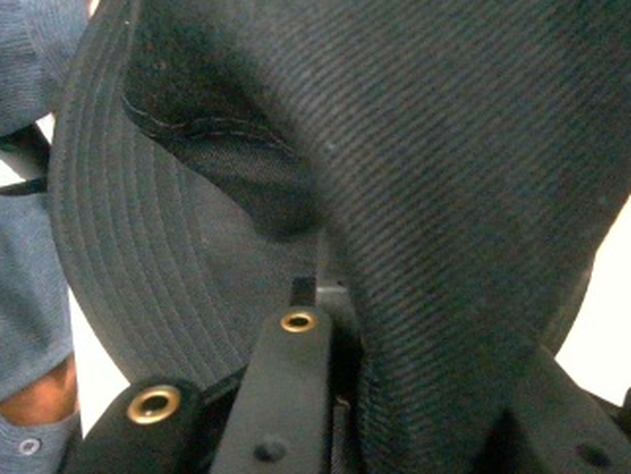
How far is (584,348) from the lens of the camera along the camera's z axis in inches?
13.85

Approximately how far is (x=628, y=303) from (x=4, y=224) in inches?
22.37

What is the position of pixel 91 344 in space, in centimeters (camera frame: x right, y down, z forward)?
(-18.2, 8.8, 35.3)

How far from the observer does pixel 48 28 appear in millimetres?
334

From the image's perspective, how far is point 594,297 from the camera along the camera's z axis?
14.34 inches

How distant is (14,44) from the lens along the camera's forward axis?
33.5cm

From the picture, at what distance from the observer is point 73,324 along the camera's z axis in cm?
35.7

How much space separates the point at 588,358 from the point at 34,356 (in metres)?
0.455

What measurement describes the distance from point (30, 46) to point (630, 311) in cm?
53.8

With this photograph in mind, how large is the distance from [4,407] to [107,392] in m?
0.074

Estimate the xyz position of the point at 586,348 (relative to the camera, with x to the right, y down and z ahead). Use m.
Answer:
(0.228, 0.094, 0.352)

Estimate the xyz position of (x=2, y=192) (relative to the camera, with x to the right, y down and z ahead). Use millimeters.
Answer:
(-383, -55, 532)

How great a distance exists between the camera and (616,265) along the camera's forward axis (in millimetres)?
371

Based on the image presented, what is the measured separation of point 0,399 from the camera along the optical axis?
1.079ft

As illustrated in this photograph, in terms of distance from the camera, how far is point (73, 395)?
1.163ft

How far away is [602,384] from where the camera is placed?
343 mm
